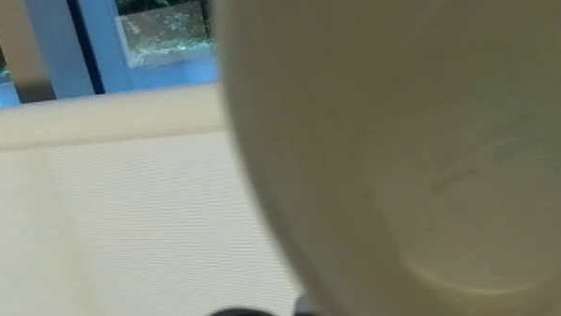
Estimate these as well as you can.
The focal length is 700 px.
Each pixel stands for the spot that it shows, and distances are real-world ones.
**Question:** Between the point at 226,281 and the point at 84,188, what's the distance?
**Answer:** Roughly 0.159 m

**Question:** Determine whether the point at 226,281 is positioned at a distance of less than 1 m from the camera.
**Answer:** Yes

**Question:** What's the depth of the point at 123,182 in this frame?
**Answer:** Roughly 0.645 m

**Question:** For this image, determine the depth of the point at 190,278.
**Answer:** Roughly 0.643 m

